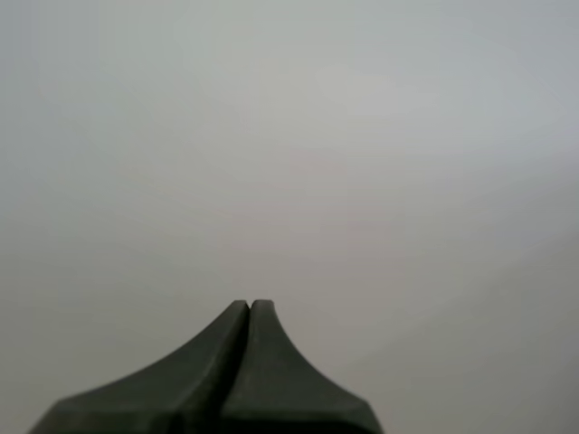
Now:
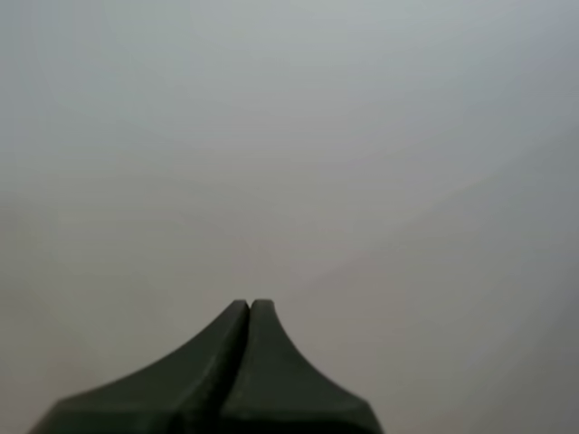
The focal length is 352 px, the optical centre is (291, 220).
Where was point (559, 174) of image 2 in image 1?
[534, 295]
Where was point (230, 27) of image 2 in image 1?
[237, 162]
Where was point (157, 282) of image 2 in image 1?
hidden
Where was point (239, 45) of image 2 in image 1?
[244, 176]
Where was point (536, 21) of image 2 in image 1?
[494, 166]
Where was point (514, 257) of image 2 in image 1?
[503, 375]
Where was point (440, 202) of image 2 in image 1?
[426, 319]
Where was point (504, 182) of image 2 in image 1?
[484, 301]
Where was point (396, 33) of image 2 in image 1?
[379, 171]
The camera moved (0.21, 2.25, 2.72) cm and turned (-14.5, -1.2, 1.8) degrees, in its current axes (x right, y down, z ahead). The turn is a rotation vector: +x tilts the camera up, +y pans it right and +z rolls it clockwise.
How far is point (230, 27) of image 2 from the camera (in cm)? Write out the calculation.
In image 1: (237, 162)
Lens distortion: small
Without the rotation = (237, 162) rotated by (14.5, 1.2, -1.8) degrees = (237, 67)
Shift in y = 67 - 27 = 40 px
Pixels from centre = 67 - 220 = -153 px
Depth = (focal length * move down - pixels from centre * move ahead) / shift = (352 * 2.25 - (-153) * 2.72) / 40 = (792 - (-416.16)) / 40 = 1208.16 / 40 = 30.2 cm
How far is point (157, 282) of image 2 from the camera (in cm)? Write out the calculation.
In image 1: hidden, so can't triangulate
Estimated depth ~ 36.5 cm
